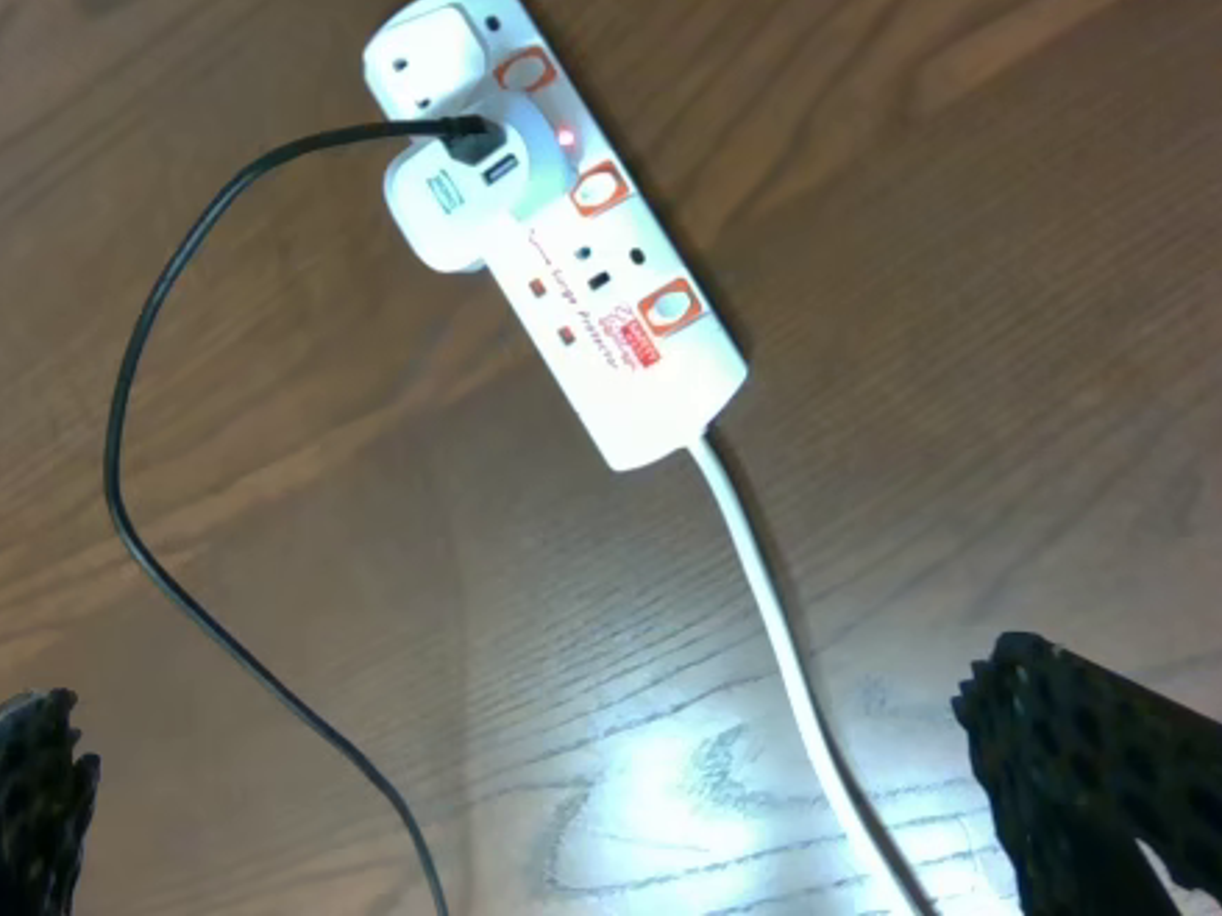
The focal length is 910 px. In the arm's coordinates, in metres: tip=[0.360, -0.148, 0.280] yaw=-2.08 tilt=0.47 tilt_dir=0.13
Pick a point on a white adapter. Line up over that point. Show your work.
White adapter: pixel (519, 204)
Spot straight below the gripper: (694, 458)
Gap right in the image: about -0.061 m
Gap up in the image: about 0.097 m
Image right, in the arm's axes = (cos(yaw), sin(yaw)) = (cos(-2.08), sin(-2.08)) = (-0.487, -0.873)
Image up, in the arm's axes = (-sin(yaw), cos(yaw)) = (0.873, -0.487)
Move = gap right * image right + gap up * image up = -0.061 * (-0.487, -0.873) + 0.097 * (0.873, -0.487) = (0.114, 0.006) m
Target = tip + move = (0.360, -0.148) + (0.114, 0.006) = (0.474, -0.142) m
Length of the move = sqrt(0.114^2 + 0.006^2) = 0.114 m
Lined up before moving (within 0.02 m)? 0.114 >= 0.02, so no
